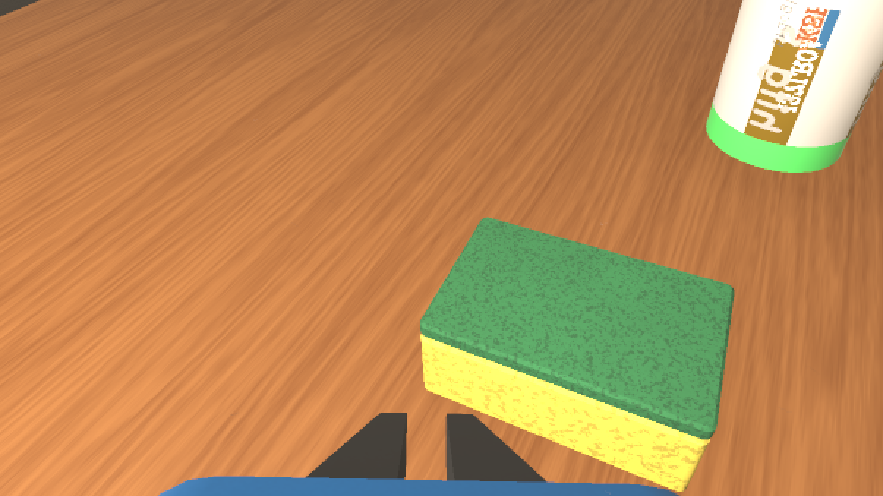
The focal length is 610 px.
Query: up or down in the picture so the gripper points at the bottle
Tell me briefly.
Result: Move up in the image.
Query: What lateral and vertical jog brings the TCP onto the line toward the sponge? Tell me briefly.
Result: You'd go 4.6 cm to the right and 0.9 cm up.
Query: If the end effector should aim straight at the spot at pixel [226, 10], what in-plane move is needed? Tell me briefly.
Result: I'd say 16.1 cm to the left and 19.5 cm up.
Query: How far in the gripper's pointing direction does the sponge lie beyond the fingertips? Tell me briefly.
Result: The sponge: 4.2 cm.
